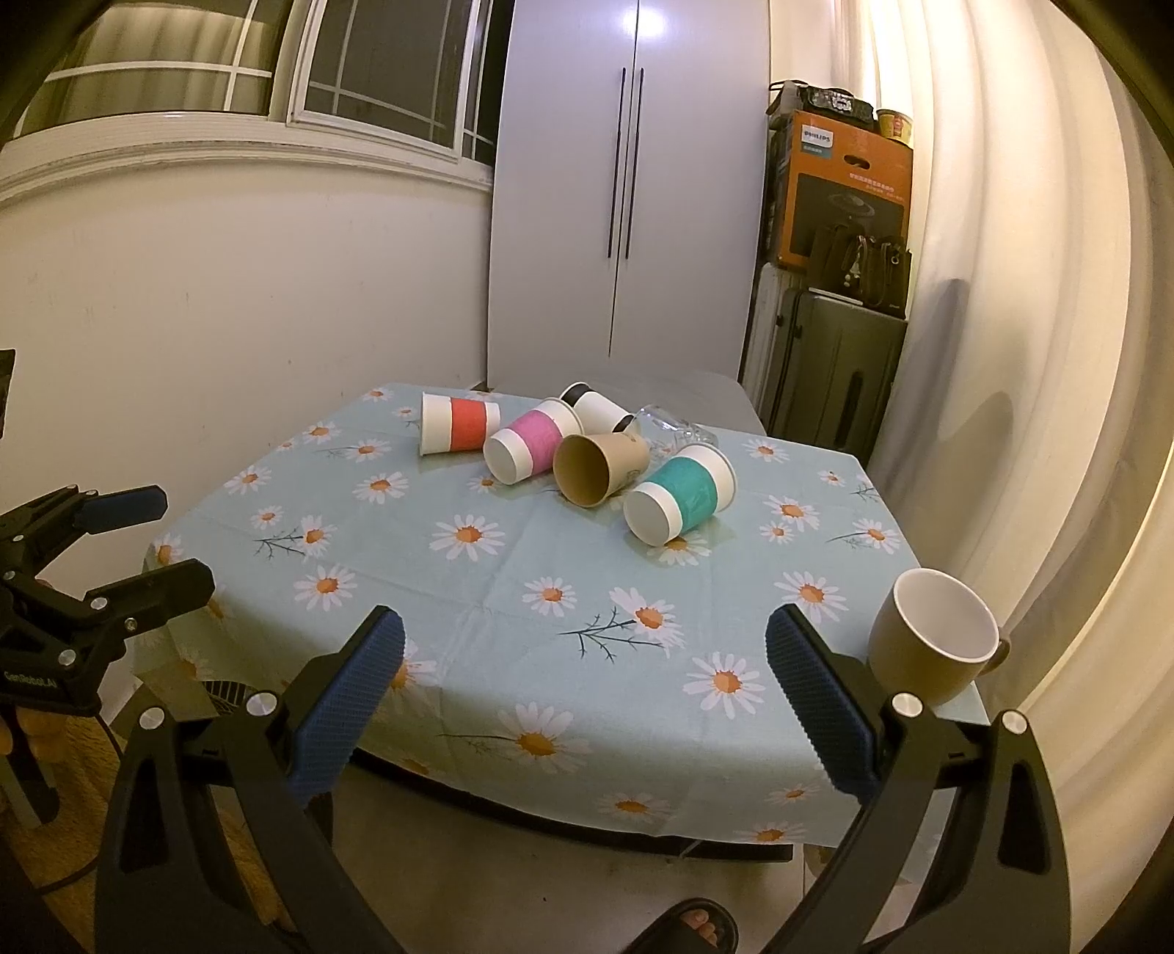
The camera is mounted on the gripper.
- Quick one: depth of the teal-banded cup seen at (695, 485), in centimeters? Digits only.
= 38.3
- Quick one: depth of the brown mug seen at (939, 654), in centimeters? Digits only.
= 19.6
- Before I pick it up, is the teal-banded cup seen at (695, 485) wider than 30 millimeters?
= Yes.
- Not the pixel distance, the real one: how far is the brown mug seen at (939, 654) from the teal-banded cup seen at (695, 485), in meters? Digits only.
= 0.245
